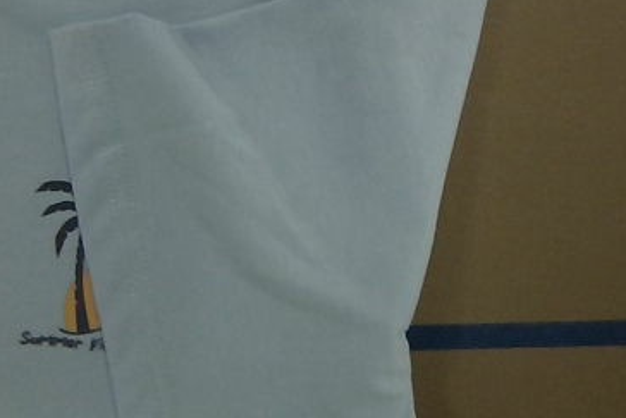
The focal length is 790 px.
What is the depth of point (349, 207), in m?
0.299
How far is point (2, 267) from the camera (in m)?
0.295
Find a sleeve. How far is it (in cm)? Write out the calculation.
Position in the image: (258, 148)
Edges: (74, 188), (434, 220)
Size in pixels = √((434 - 74)² + (220 - 188)²) = 361 px
Actual size ≈ 13.4 cm
Distance from the camera = focal length · actual size / size in pixels = 790 · 13.4 / 361 = 29.3 cm
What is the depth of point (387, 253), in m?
0.296
